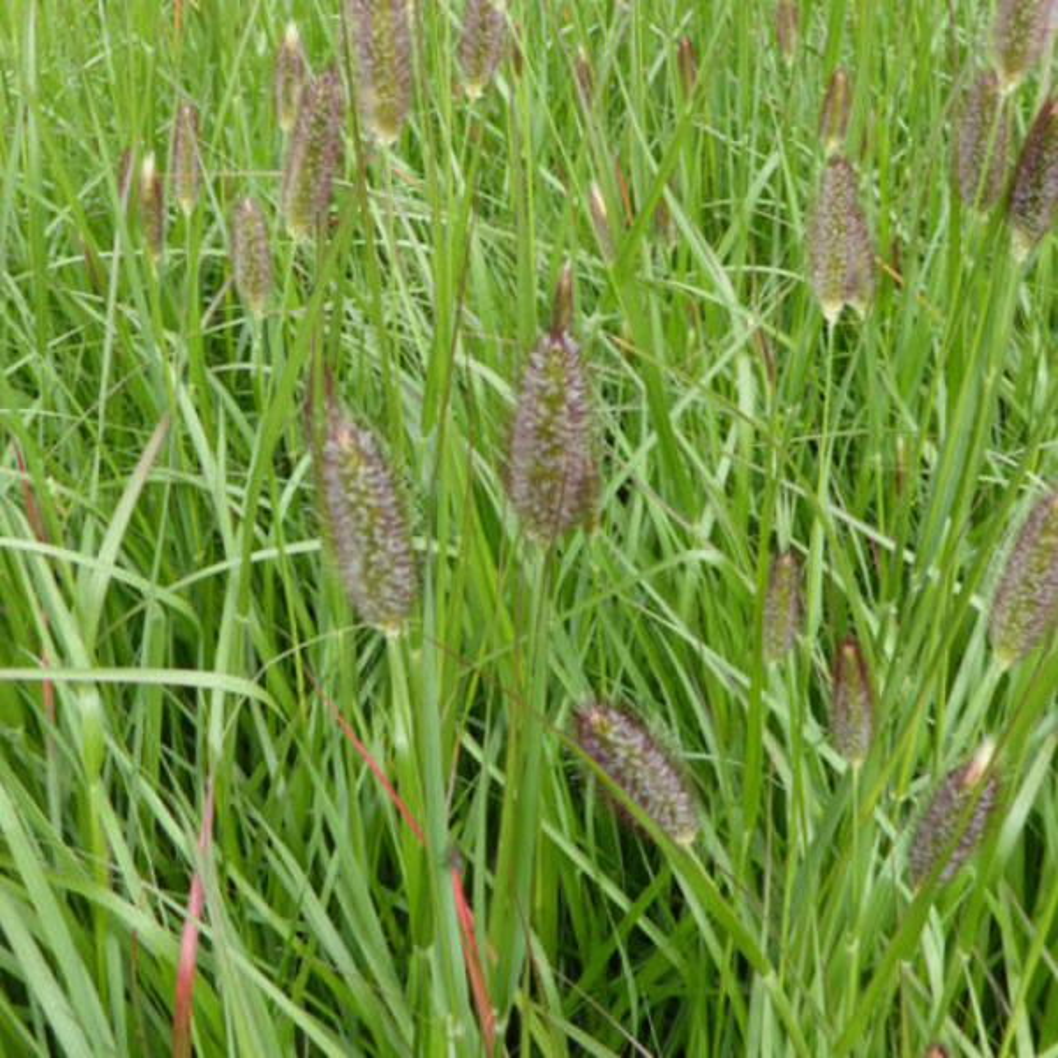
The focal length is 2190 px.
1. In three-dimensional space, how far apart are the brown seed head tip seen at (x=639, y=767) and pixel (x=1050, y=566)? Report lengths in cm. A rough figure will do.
Straight line: 11 centimetres.
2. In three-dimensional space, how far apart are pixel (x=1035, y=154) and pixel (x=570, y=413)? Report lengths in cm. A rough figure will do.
Straight line: 19 centimetres.
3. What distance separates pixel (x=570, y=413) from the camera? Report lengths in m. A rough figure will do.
Estimated at 0.52 metres.
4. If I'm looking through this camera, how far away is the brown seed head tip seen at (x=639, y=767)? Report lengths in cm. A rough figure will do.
Depth: 54 centimetres.
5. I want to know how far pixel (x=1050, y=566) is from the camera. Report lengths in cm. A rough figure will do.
The depth is 54 centimetres.
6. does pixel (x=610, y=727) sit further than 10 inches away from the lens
Yes.
